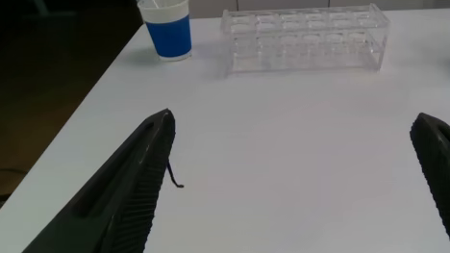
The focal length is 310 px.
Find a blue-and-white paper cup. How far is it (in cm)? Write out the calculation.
Pixel: (167, 18)
Edge pixels: (147, 28), (189, 25)
Size in the image = √((189 − 147)² + (28 − 25)²) = 42 px
Actual size ≈ 6.6 cm
Depth = focal length × actual size / size in the image = 310 × 6.6 / 42 = 48.7 cm
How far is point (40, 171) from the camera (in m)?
0.340
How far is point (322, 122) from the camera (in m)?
0.382
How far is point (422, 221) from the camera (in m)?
0.275
